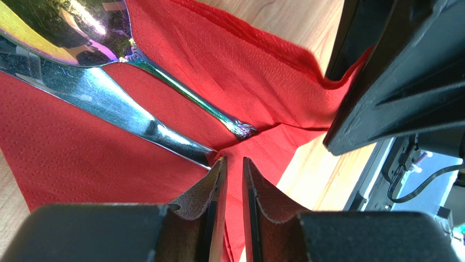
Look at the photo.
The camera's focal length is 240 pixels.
(1) If a box is put right beside the shiny spoon at [185, 92] on its right-hand side in the picture, is it horizontally closer to the flat silver handle at [109, 107] than the shiny spoon at [185, 92] is?
Solution: no
(2) Would sliding the shiny spoon at [185, 92] rightward in the image start closing the horizontal gap to the flat silver handle at [109, 107]?
Solution: no
